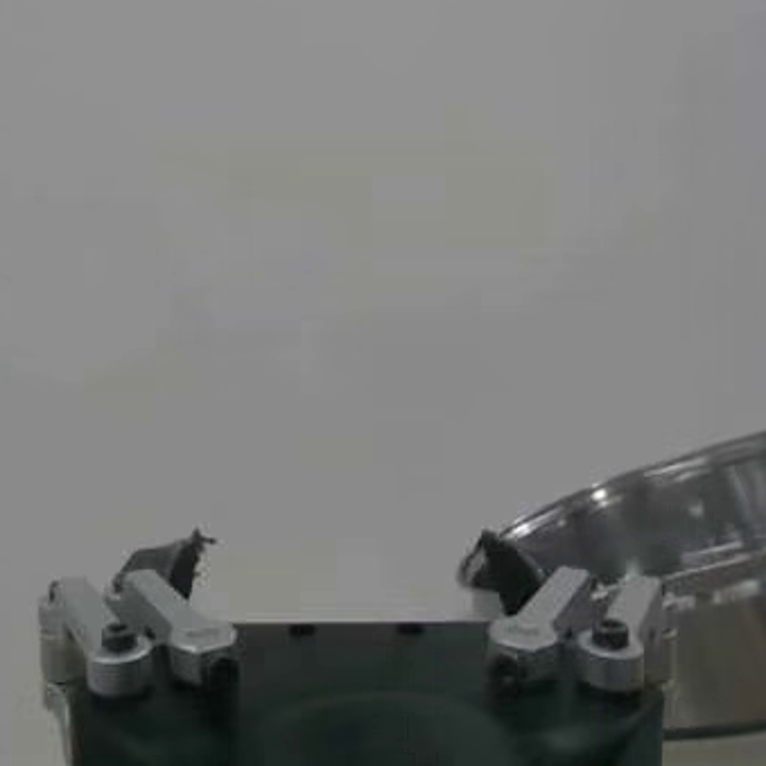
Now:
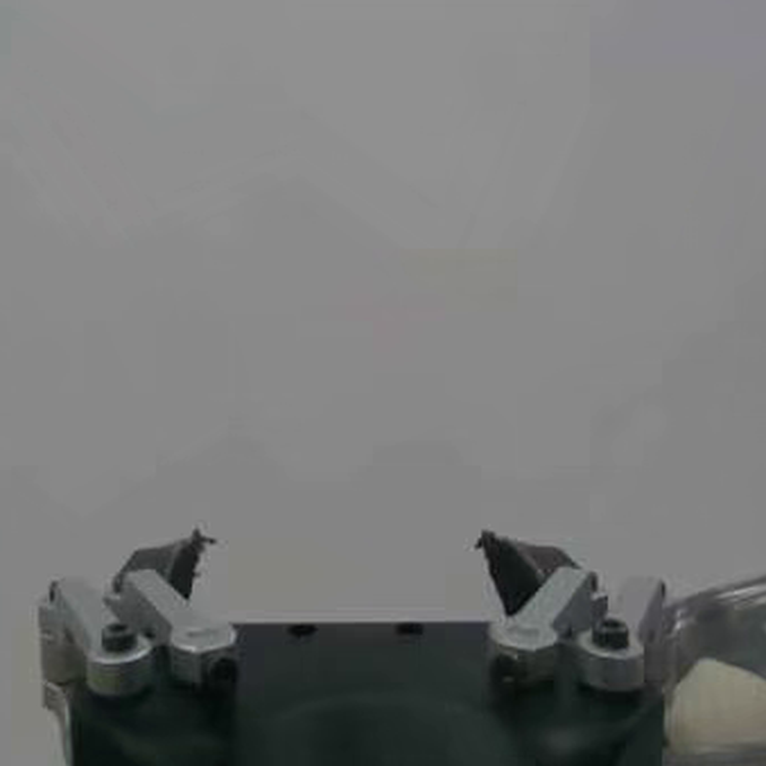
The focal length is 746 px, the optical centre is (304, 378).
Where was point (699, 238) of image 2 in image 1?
[643, 139]
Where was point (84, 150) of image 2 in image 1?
[16, 41]
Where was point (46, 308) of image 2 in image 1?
out of view
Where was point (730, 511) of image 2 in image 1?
[664, 406]
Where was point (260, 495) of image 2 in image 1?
[208, 396]
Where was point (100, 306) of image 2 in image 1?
[39, 206]
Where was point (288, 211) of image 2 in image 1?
[230, 108]
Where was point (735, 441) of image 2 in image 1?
[671, 339]
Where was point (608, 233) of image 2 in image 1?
[554, 133]
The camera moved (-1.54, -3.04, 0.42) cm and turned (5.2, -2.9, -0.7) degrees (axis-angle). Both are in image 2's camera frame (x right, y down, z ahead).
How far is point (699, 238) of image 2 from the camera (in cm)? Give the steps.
Match in image 1: (643, 139)
Lens distortion: small
Without the rotation = (643, 139) rotated by (-5.2, 2.9, 0.7) degrees = (683, 211)
Disparity in y = 211 - 238 = -27 px
Pixels from centre = 211 - 378 = -167 px
Depth = (focal length * move down - pixels from centre * move ahead) / disparity = (746 * (-3.04) - (-167) * 0.42) / (-27) = (-2267.84 - (-70.14)) / (-27) = -2197.7 / (-27) = 81.4 cm
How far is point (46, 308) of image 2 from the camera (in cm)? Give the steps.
Match in image 1: out of view, so can't triangulate
Estimated depth ~ 71.9 cm
